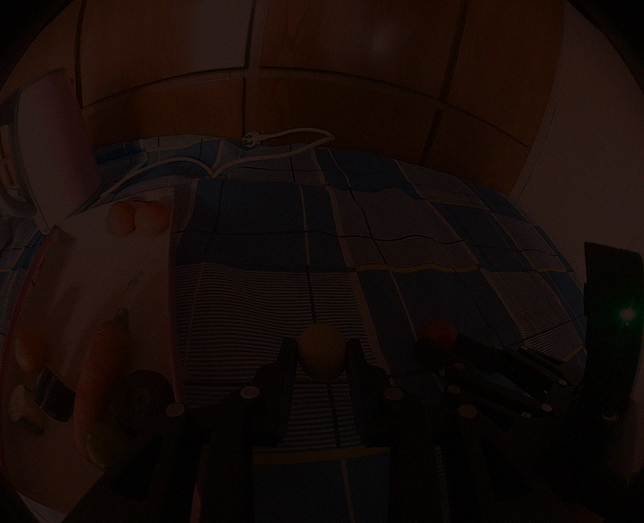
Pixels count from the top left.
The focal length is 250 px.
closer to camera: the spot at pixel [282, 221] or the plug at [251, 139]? spot at pixel [282, 221]
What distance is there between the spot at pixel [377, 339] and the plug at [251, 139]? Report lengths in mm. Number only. 405
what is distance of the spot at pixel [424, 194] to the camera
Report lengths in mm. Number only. 371
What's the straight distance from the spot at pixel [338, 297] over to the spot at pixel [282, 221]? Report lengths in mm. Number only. 109
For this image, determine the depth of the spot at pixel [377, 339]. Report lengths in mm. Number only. 180
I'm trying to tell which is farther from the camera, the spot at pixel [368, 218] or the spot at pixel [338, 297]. spot at pixel [368, 218]
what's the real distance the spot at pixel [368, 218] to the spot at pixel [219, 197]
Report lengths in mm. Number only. 180
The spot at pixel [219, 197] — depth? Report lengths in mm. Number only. 260
